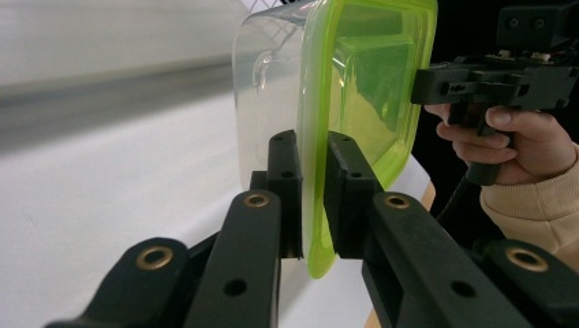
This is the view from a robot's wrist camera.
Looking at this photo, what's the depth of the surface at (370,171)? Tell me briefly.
From the viewpoint of this photo, the surface at (370,171) is 0.085 meters away.
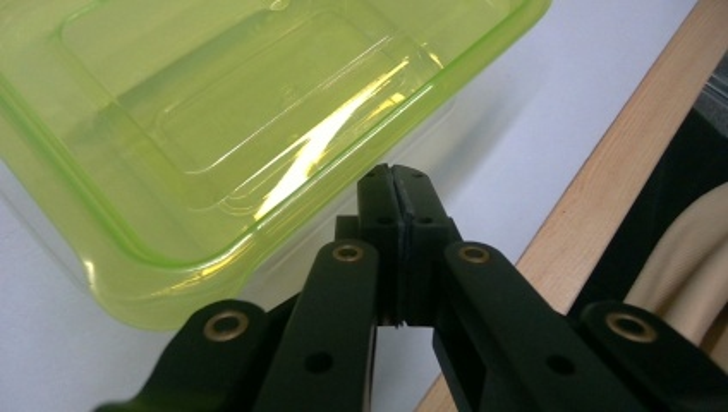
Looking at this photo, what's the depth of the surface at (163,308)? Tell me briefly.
From the viewpoint of this photo, the surface at (163,308) is 0.104 meters away.
